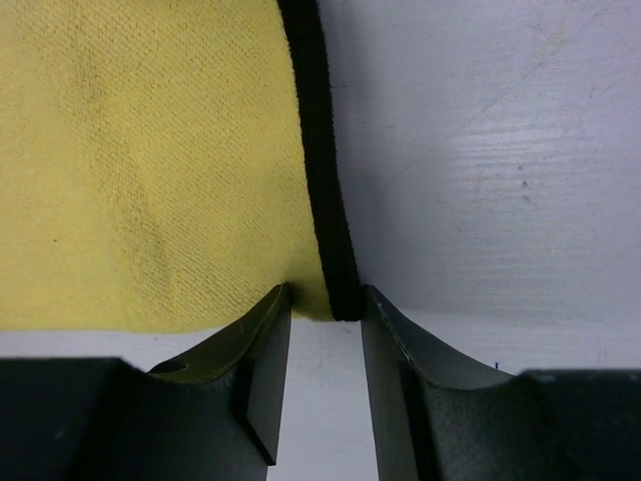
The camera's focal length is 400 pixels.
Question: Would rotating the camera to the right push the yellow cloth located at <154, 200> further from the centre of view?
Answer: yes

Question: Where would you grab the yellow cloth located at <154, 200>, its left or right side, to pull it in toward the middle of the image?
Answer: right

